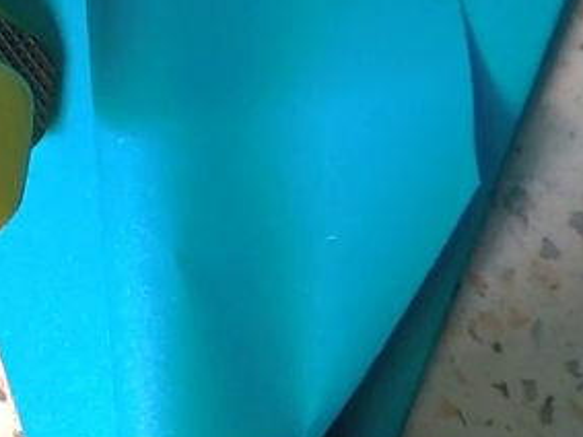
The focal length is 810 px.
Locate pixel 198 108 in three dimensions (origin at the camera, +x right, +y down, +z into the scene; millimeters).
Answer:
(-11, -13, 92)

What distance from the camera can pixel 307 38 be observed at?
0.082 metres

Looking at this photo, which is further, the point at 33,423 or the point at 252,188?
the point at 33,423

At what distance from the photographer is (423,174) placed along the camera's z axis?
0.078 metres

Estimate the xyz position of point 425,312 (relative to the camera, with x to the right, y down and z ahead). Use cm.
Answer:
(1.4, 0.9, 8.2)

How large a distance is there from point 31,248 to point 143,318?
0.092 ft

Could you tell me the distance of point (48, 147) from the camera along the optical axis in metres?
0.114

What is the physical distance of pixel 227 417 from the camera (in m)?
0.099

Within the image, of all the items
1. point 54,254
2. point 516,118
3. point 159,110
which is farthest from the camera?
point 54,254

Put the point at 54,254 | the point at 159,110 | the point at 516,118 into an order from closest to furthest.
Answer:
1. the point at 516,118
2. the point at 159,110
3. the point at 54,254

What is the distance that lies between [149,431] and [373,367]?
0.036 metres

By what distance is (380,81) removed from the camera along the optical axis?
0.078 meters

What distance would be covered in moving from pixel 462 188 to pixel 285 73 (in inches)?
0.88

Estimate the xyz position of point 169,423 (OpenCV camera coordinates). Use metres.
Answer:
(-0.016, 0.026, 0.104)

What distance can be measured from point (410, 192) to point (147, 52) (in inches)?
1.48

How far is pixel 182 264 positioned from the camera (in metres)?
0.098

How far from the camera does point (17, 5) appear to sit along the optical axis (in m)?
0.114

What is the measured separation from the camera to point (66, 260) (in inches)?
4.56

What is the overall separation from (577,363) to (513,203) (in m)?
0.016

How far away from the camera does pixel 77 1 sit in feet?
0.345

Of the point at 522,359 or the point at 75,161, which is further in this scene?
the point at 75,161

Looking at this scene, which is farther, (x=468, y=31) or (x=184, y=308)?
(x=184, y=308)
